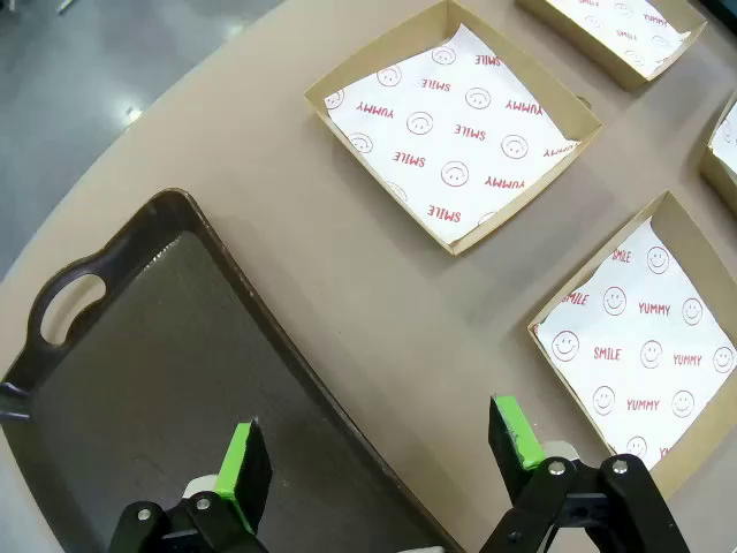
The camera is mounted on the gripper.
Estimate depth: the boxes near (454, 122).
The boxes near (454, 122) sits about 262 mm away.
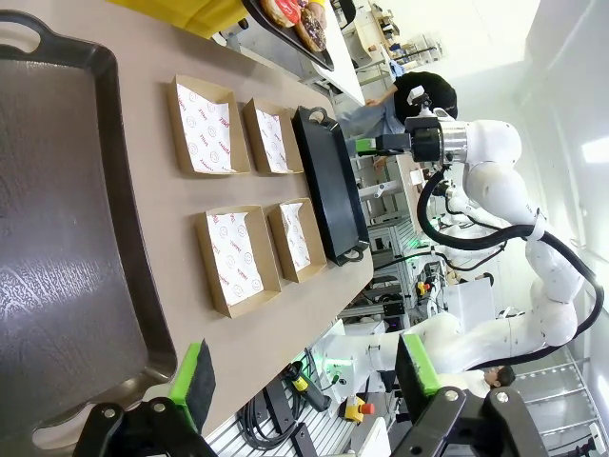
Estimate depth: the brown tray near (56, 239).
The brown tray near (56, 239) sits about 265 mm away.
